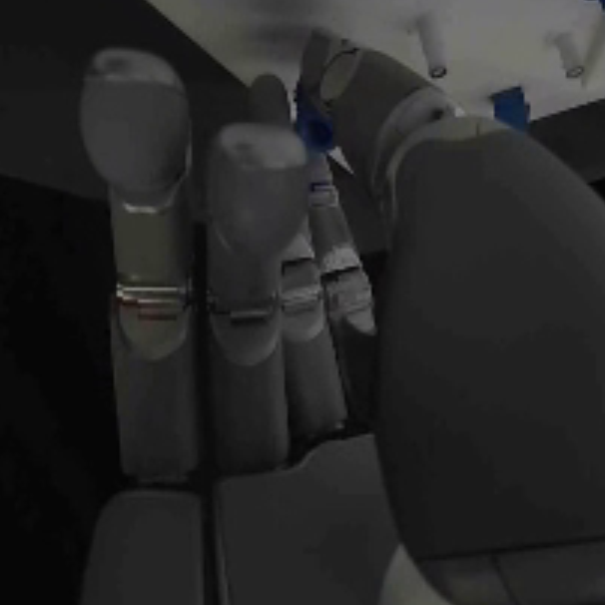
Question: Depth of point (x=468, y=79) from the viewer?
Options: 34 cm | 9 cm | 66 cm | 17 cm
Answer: 17 cm

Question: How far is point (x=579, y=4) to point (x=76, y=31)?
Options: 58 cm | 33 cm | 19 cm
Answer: 19 cm

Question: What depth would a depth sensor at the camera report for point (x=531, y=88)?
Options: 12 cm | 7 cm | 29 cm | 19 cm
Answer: 19 cm

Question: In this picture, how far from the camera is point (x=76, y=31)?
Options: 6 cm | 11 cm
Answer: 11 cm

